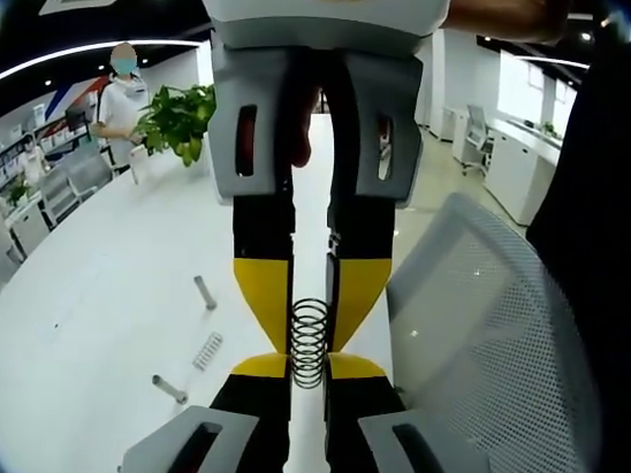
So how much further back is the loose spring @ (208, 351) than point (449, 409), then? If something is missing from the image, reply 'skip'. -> about 2.6 in
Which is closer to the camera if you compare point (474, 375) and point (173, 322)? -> point (474, 375)
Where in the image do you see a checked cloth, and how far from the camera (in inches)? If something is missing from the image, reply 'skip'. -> skip
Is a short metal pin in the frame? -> yes
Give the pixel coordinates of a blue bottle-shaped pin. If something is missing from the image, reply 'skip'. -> skip
